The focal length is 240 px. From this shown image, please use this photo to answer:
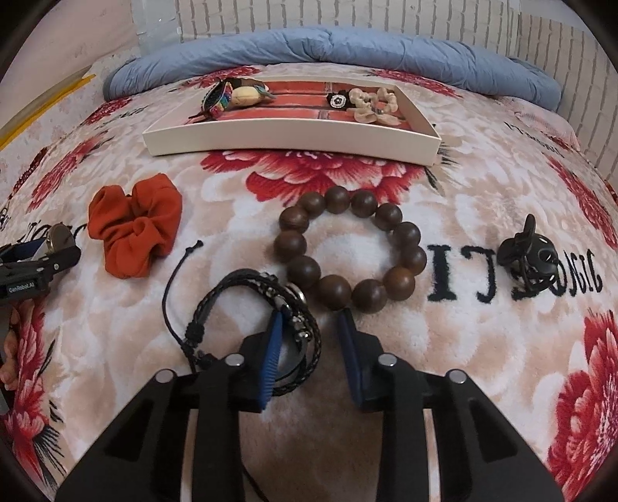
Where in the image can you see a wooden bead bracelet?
(348, 251)

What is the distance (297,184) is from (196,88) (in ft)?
1.758

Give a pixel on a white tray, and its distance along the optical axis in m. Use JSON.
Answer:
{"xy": [290, 141], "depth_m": 0.211}

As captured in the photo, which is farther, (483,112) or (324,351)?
(483,112)

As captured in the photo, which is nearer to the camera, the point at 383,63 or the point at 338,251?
the point at 338,251

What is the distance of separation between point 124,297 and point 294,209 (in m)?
0.133

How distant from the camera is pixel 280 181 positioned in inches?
7.58

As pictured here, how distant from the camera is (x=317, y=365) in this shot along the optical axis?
0.104m

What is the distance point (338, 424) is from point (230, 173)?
0.208 meters

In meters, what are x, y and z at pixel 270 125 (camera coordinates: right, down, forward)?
(-0.036, -0.119, 0.197)

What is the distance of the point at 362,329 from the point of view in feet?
0.379

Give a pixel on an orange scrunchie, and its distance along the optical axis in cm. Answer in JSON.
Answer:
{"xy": [135, 228], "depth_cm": 12.4}

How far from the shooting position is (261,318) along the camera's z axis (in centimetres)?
12.0

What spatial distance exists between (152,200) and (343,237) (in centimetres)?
13.5

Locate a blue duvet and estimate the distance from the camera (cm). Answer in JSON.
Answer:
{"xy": [328, 50], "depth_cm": 55.8}

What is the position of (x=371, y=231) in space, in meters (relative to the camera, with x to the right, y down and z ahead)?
(0.043, -0.015, 0.161)

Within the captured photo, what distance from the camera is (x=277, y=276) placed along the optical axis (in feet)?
0.446

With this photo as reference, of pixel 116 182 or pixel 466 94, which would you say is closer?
pixel 116 182

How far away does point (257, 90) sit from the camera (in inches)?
11.17

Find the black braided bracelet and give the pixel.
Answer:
(247,305)

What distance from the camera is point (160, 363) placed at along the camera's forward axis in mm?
101

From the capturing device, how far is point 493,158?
0.768 feet
